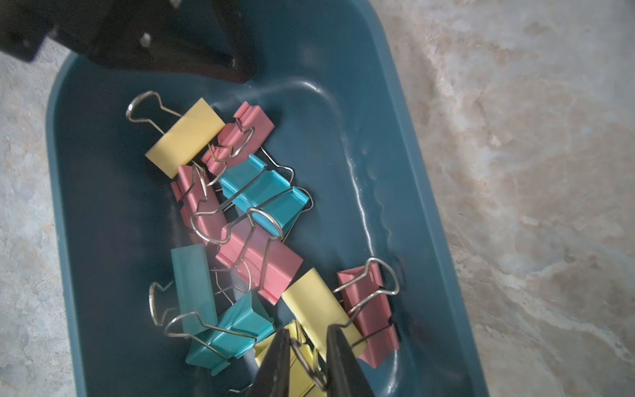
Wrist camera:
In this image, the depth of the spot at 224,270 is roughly 16cm.
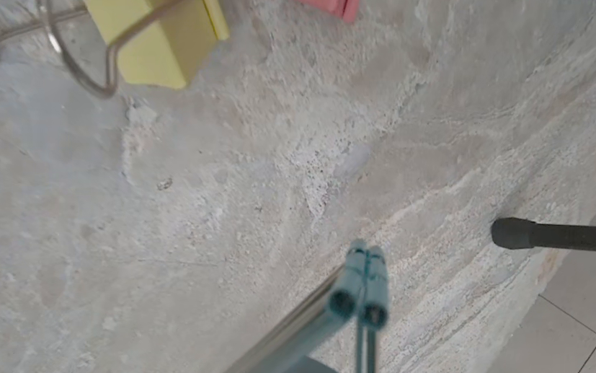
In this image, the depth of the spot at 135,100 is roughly 16cm.
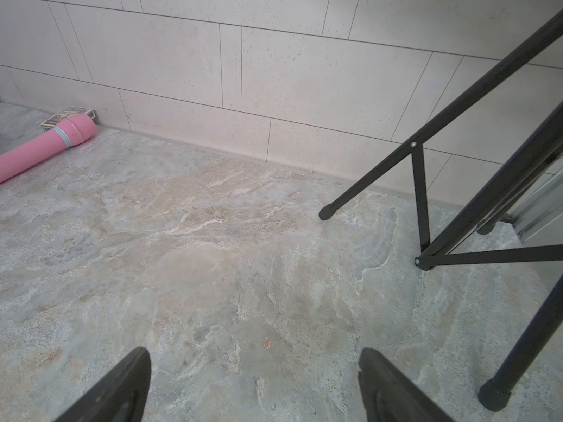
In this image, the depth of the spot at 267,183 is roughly 44cm.
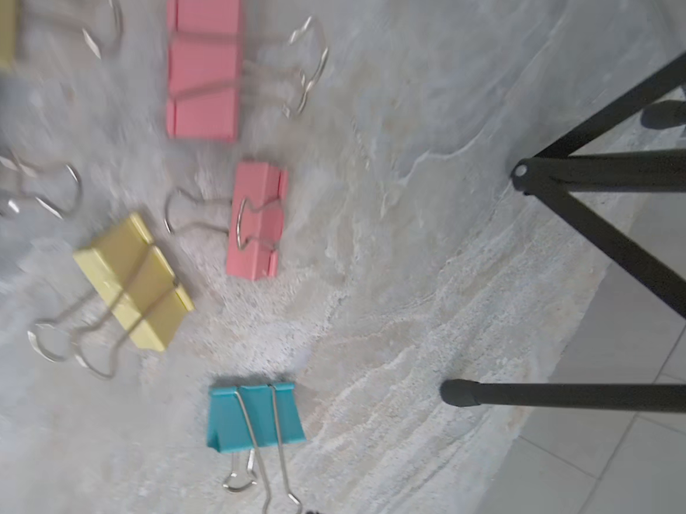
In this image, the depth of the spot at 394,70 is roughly 24cm.
